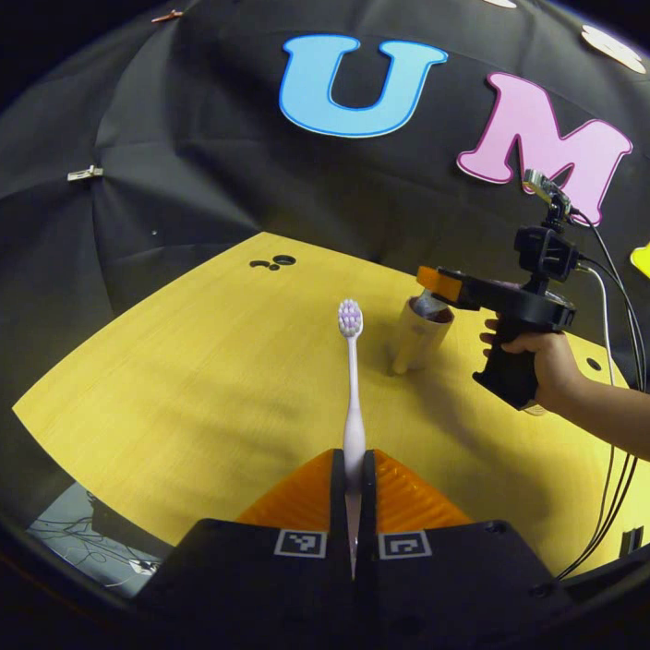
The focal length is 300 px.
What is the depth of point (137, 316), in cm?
36.8
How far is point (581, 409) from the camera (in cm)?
20.1
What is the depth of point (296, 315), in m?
0.481
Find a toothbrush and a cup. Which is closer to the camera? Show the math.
Toothbrush: pixel (347, 311), depth ≈ 15.7 cm
Cup: pixel (417, 334), depth ≈ 39.0 cm
Compare the depths: 15.7 < 39.0
Answer: toothbrush
